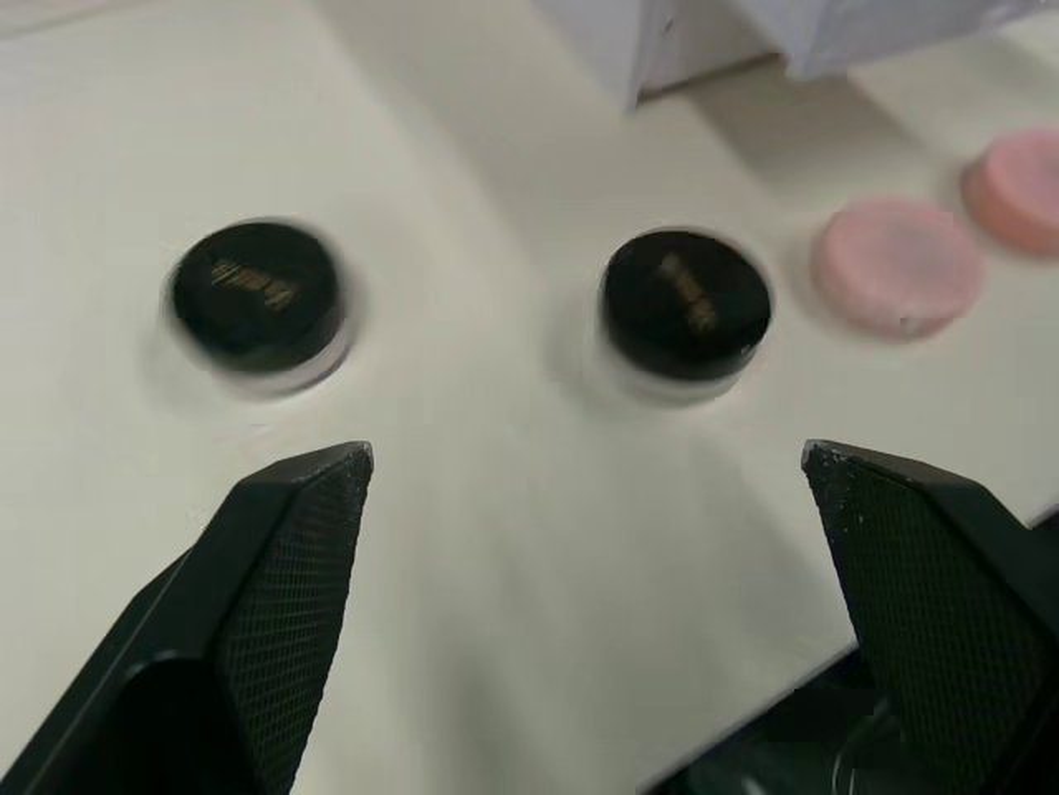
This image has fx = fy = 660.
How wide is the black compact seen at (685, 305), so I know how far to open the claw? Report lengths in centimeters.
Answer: Roughly 4.6 cm.
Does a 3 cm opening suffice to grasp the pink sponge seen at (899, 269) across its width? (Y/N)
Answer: N
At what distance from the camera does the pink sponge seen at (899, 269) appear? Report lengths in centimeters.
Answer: Approximately 21.1 cm.
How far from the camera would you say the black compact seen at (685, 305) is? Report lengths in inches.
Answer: That's 7.1 in.
